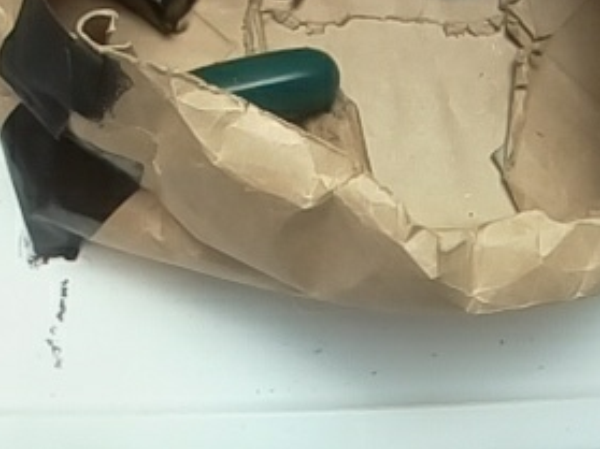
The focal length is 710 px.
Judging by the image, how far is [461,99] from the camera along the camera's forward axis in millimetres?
310

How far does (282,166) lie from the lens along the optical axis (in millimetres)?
185

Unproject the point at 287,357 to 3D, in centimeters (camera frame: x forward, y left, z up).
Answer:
(28.8, 0.5, -5.4)

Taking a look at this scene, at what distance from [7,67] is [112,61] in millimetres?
39

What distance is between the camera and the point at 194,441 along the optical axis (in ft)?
0.922

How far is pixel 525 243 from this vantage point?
19.4 centimetres

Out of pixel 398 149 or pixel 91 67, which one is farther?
pixel 398 149

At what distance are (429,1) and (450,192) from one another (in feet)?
0.278

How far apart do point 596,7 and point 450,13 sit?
2.47 inches

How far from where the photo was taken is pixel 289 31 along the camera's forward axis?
314 mm

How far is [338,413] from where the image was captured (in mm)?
284

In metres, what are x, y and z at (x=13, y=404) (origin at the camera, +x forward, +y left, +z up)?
(0.284, 0.119, -0.074)

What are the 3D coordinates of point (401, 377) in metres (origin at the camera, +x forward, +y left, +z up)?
(0.287, -0.041, -0.062)

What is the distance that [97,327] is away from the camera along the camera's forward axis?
290 millimetres

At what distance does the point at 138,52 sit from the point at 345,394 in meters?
0.169

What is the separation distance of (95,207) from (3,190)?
79 mm

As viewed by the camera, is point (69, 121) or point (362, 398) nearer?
point (69, 121)

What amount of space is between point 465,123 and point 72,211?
0.166 m

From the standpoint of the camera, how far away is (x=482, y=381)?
0.288m

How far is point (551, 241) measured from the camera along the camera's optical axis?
195mm
